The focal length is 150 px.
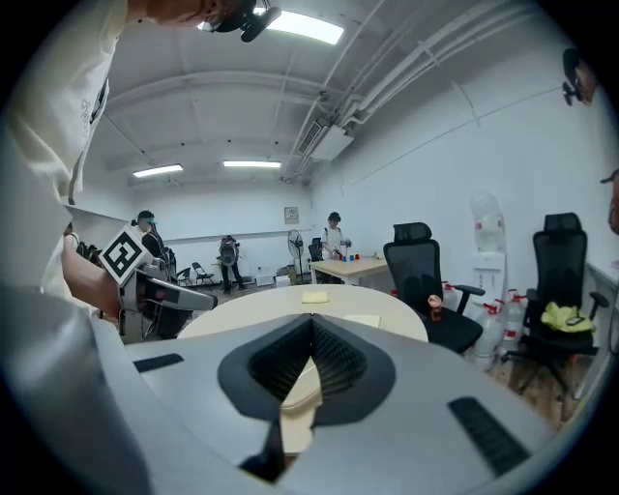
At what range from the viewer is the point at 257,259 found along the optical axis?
4276mm

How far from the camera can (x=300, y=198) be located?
4.72 metres

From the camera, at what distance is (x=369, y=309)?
0.60 meters

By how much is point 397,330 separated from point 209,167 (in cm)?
474.8

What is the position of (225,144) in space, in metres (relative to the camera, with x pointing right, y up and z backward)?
(-1.924, 2.253, -2.585)

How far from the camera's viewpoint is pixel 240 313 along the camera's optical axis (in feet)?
2.11

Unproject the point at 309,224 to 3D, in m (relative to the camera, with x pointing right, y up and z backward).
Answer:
(-0.090, 0.714, -4.878)

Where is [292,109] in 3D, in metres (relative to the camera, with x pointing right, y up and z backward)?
(-0.364, 2.469, -2.071)

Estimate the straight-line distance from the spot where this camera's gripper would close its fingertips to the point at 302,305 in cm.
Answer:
67.9

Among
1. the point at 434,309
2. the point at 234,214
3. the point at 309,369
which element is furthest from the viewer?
the point at 234,214

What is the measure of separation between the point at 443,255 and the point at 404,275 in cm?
82.7

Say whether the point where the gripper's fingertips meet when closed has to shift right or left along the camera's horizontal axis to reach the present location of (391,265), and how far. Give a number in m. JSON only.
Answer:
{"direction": "right", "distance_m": 0.595}

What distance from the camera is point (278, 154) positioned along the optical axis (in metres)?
3.23

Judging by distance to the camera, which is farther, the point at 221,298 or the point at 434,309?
the point at 221,298

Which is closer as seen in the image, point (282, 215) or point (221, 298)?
point (221, 298)

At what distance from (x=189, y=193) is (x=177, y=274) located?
2345mm

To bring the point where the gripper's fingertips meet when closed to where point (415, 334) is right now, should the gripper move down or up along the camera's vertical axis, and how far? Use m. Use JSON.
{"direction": "down", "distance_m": 0.231}

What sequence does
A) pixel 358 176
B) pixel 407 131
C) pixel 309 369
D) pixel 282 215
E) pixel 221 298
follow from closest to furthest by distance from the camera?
pixel 309 369
pixel 407 131
pixel 358 176
pixel 221 298
pixel 282 215

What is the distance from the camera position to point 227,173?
11.918ft

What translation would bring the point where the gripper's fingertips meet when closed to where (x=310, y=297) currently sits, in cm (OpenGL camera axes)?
(-0.2, -23.1, -67.9)

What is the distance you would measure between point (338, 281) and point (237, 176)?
4.00 metres

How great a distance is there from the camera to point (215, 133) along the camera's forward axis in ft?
7.20

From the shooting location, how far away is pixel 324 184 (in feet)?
12.50

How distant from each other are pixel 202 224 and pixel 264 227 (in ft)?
6.05

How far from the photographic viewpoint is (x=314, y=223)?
15.333ft

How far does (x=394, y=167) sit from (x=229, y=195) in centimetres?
420.8

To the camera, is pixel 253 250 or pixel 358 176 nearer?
pixel 358 176
